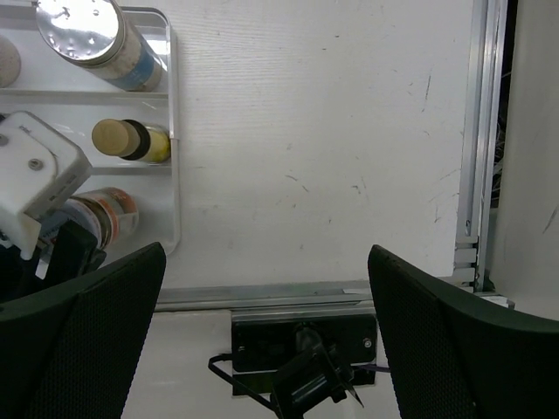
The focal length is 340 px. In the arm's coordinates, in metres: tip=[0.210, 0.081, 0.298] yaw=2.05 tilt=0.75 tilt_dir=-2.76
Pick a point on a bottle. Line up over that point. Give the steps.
Bottle: at (131, 140)
Going straight down, the gripper lands at: (254, 194)
Offset right in the picture: about -0.099 m
Offset up in the picture: about 0.057 m
Picture right, in the arm's axes = (cos(yaw), sin(yaw)) = (cos(2.05), sin(2.05)) = (-0.461, 0.887)
Picture up, in the arm's axes = (-sin(yaw), cos(yaw)) = (-0.887, -0.461)
Move = offset right * picture right + offset up * picture up = -0.099 * (-0.461, 0.887) + 0.057 * (-0.887, -0.461) = (-0.005, -0.114) m
New position = tip + move = (0.210, 0.081) + (-0.005, -0.114) = (0.205, -0.033) m
Distance to move = sqrt((-0.005)^2 + (-0.114)^2) = 0.114 m
Lined up to begin with (within 0.02 m)? 0.114 >= 0.02, so no
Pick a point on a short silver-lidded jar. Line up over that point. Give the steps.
Short silver-lidded jar: at (90, 32)
Going straight down, the gripper lands at: (254, 194)
Offset right in the picture: about -0.123 m
Offset up in the picture: about 0.134 m
Picture right, in the arm's axes = (cos(yaw), sin(yaw)) = (cos(2.05), sin(2.05)) = (-0.461, 0.887)
Picture up, in the arm's axes = (-sin(yaw), cos(yaw)) = (-0.887, -0.461)
Move = offset right * picture right + offset up * picture up = -0.123 * (-0.461, 0.887) + 0.134 * (-0.887, -0.461) = (-0.062, -0.171) m
New position = tip + move = (0.210, 0.081) + (-0.062, -0.171) = (0.148, -0.090) m
Distance to move = sqrt((-0.062)^2 + (-0.171)^2) = 0.182 m
Lined up to begin with (within 0.02 m)? 0.182 >= 0.02, so no
